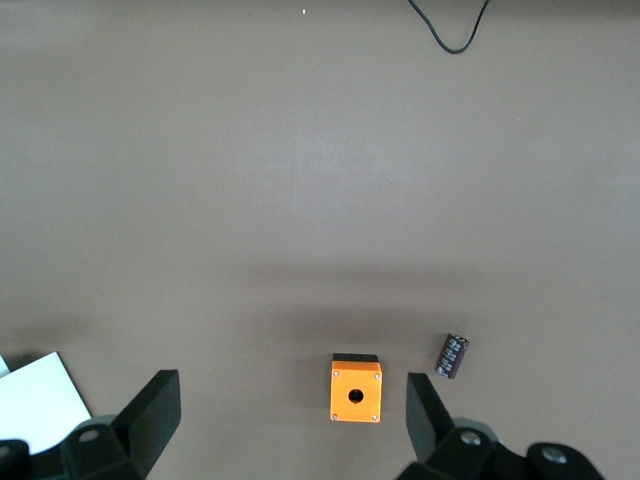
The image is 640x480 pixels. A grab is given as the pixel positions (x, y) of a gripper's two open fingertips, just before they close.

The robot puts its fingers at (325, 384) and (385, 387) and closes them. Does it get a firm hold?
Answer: Yes

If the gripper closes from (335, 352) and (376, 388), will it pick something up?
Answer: No

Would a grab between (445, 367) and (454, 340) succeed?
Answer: No

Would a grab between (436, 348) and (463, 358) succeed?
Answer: Yes

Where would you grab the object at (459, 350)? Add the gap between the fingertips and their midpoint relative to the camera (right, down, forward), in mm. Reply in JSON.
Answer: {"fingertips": [[425, 355], [474, 350]], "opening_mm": 75, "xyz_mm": [197, 172, 597]}

